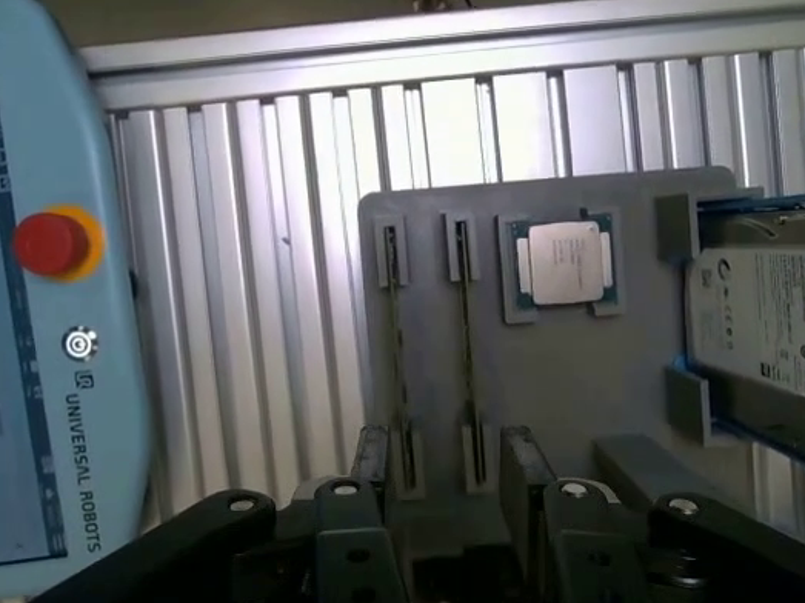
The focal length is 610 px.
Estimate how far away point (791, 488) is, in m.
0.344
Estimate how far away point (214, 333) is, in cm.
33.7
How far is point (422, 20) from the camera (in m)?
0.332
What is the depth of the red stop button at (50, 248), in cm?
28.1
